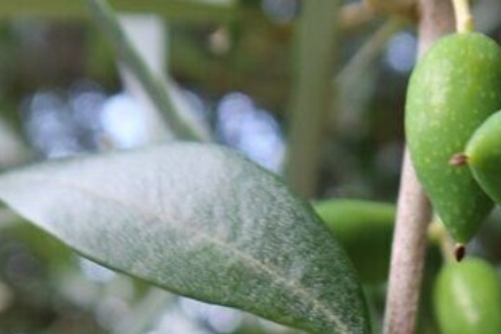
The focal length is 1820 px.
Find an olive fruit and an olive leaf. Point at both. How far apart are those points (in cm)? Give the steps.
Olive fruit: pixel (453, 121), depth ≈ 15.4 cm
Olive leaf: pixel (199, 232), depth ≈ 16.5 cm
Gap across the image ≈ 2.4 cm
Depth gap = 16.5 - 15.4 = 1.1 cm
Total distance = sqrt(gap across the image^2 + depth gap^2) = sqrt(2.4^2 + 1.1^2) = 2.6 cm
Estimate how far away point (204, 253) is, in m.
0.164
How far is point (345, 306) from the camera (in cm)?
16.4
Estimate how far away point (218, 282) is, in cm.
16.2
